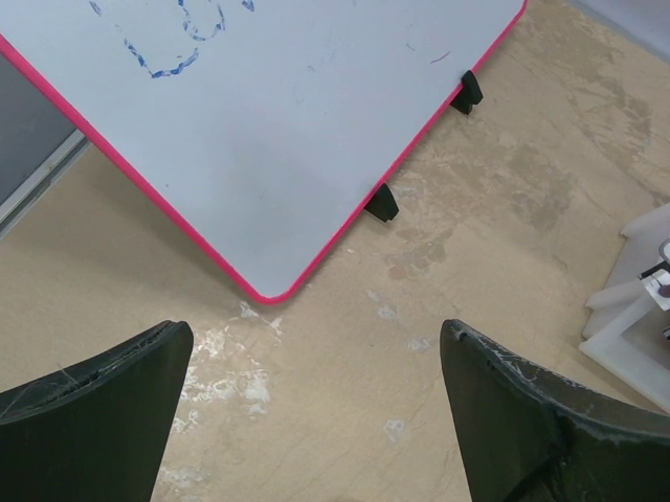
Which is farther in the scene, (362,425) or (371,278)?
(371,278)

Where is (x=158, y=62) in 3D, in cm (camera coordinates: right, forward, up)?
(-9.8, 24.9, 10.5)

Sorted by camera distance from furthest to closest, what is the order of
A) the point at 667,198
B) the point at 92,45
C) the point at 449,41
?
the point at 667,198 > the point at 449,41 > the point at 92,45

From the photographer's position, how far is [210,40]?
26.5 centimetres

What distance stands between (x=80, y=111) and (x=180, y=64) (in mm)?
61

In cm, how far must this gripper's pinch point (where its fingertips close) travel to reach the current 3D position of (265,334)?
21.5

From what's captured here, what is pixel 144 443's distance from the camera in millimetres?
112

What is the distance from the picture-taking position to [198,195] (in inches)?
11.06

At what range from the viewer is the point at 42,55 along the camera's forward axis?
0.214 m

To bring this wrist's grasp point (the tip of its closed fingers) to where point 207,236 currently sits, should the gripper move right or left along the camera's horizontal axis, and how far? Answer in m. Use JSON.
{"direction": "left", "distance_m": 0.075}

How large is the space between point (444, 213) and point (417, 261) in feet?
0.183

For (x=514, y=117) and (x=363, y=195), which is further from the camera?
(x=514, y=117)

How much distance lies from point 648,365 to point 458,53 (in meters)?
0.310

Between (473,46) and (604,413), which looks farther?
(473,46)

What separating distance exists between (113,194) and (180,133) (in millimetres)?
141

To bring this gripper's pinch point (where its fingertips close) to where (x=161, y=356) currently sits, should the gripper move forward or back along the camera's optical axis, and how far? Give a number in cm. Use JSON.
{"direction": "back", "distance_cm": 2.6}

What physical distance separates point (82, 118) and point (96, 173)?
15.9cm

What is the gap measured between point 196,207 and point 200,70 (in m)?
0.081

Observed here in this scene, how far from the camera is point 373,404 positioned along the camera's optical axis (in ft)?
1.148

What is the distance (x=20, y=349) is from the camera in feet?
1.061

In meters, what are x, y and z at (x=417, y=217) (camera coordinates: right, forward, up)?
(0.074, 0.407, 0.031)

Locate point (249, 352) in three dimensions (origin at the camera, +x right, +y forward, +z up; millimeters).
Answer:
(-66, 347, -79)

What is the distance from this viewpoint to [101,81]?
23.2 centimetres

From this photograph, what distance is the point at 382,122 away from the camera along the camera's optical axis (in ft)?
1.208

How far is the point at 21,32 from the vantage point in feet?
0.682

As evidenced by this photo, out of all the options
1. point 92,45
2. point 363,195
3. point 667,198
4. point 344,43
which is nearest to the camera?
point 92,45

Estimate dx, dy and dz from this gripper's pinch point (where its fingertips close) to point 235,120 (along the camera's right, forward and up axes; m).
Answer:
(-0.056, 0.138, 0.109)
